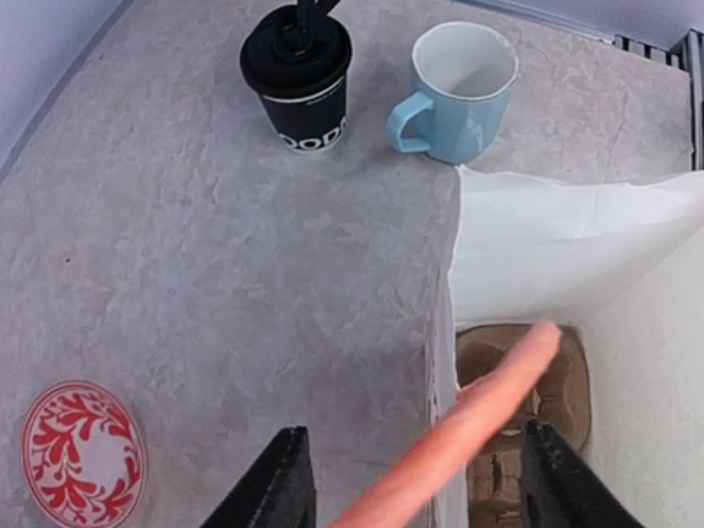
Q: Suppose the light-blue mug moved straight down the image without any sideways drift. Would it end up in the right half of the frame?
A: yes
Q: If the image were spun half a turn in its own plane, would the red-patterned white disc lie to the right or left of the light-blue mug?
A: right
